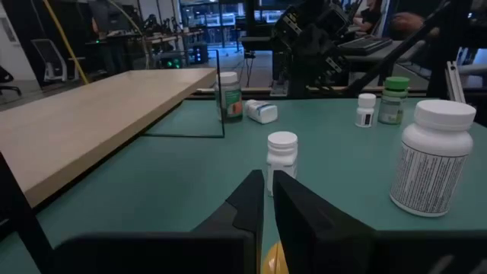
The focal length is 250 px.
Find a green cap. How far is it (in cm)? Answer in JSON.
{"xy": [396, 83], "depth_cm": 50.0}
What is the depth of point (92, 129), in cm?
22.2
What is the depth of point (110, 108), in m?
0.28
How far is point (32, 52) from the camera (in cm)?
441.5
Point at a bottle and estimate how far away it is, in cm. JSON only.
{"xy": [437, 139], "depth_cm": 25.2}
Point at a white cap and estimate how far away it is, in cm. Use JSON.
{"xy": [440, 114], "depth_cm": 24.4}
